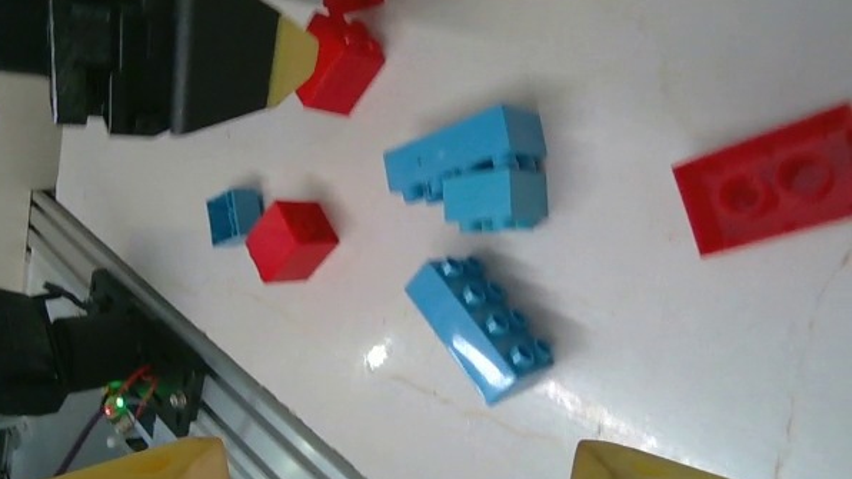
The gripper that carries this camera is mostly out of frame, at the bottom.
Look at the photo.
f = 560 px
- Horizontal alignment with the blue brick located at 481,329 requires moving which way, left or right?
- right
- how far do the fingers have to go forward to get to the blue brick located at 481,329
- around 12.1 centimetres
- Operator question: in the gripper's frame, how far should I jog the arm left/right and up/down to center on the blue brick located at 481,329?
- 3.3 centimetres to the right; 5.2 centimetres down
